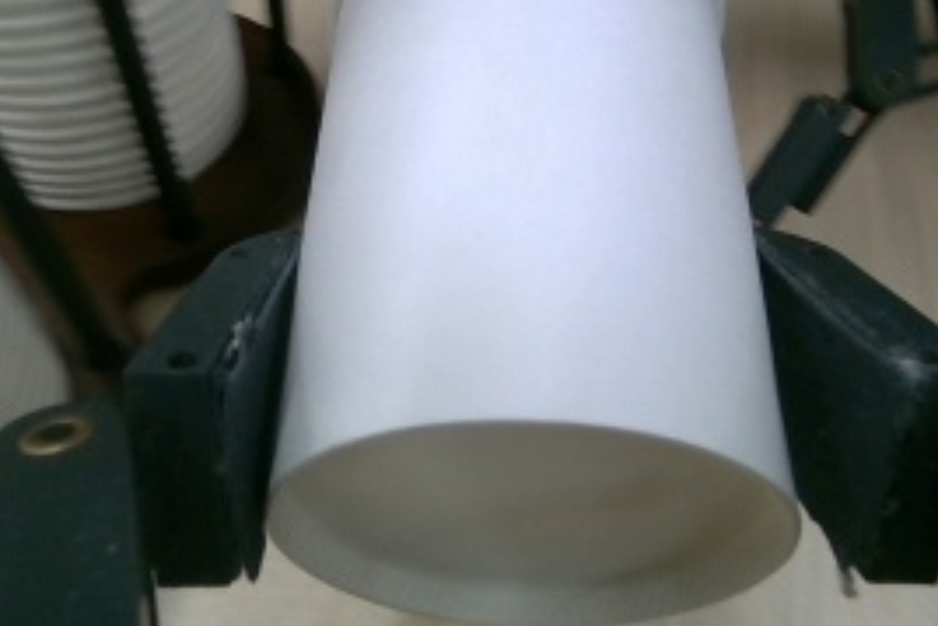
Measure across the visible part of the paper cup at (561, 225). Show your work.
Real size ≈ 4.6 cm
Opposite edges: (309, 225), (747, 225)
Apparent size = 747 − 309 = 438 px
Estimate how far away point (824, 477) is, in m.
0.08
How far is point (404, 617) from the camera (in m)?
0.15
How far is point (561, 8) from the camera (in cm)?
8.2
